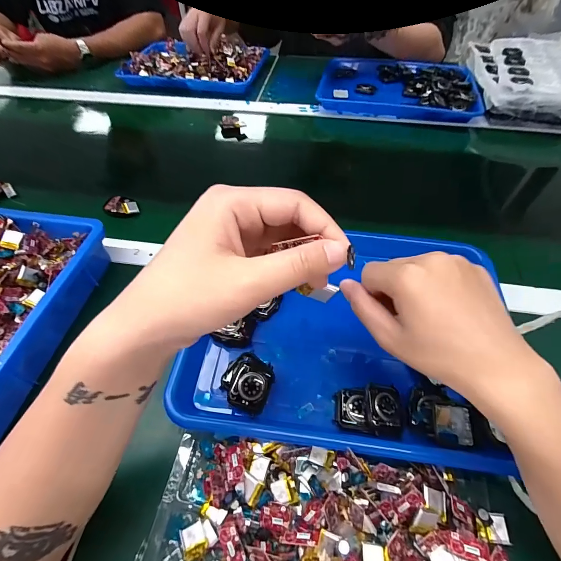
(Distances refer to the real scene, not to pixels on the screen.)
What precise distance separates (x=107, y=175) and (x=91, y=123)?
0.220m

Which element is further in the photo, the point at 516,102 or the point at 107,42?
the point at 107,42

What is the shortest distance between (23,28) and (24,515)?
138.6 cm

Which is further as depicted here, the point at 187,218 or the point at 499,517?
the point at 499,517

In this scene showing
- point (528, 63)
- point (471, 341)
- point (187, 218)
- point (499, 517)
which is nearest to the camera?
point (187, 218)

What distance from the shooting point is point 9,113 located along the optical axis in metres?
1.116

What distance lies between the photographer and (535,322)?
356mm

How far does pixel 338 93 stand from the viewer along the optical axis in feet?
2.297

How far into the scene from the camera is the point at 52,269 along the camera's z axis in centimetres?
34.3

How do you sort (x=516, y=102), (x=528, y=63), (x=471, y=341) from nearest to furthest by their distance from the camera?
(x=471, y=341) < (x=516, y=102) < (x=528, y=63)

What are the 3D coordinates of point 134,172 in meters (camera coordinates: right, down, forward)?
(-0.708, -0.524, 1.526)

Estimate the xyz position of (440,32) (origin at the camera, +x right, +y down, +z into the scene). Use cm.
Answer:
(37.3, -58.2, 73.6)

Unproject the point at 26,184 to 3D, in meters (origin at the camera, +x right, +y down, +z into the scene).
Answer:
(-0.976, -0.369, 1.209)

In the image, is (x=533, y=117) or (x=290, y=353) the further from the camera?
(x=533, y=117)

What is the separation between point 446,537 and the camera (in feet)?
0.781

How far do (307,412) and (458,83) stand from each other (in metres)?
0.699

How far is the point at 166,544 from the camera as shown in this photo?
249mm

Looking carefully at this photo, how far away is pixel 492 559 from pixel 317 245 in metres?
0.270

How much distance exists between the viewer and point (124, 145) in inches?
56.18

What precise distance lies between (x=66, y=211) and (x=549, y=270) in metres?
1.753

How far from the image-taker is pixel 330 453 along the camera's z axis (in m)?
0.263

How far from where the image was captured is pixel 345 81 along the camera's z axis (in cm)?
73.9

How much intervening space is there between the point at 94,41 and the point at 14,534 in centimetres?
104.6
